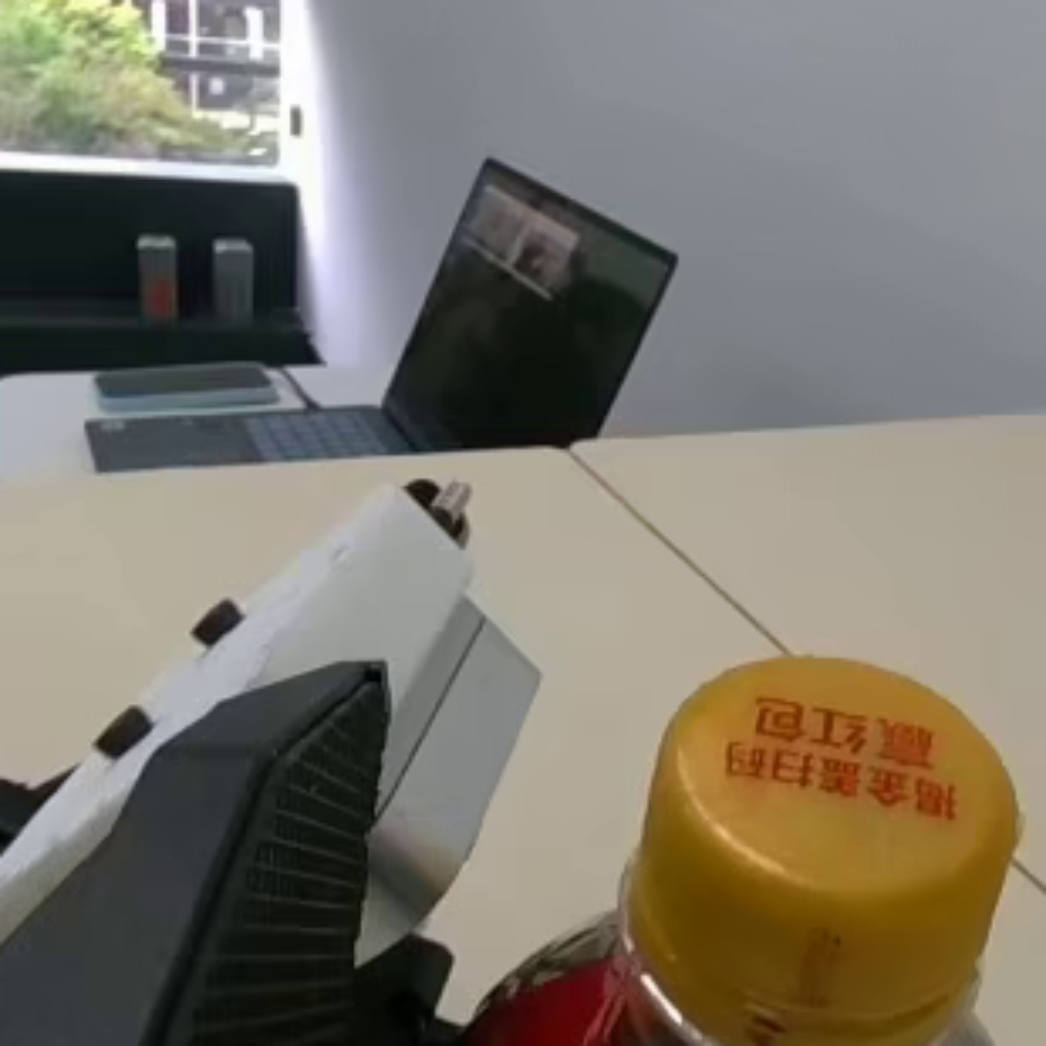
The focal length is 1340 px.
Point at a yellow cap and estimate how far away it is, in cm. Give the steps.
Location: (838, 851)
Opposite edges: (646, 815), (992, 918)
Span in pixels = √((992 - 646)² + (918 - 815)²) = 361 px
True span ≈ 2.4 cm
Distance from the camera = focal length × true span / span in pixels = 1340 × 2.4 / 361 = 8.9 cm
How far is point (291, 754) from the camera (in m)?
0.082
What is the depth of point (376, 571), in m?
0.137
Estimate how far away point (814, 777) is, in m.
0.089
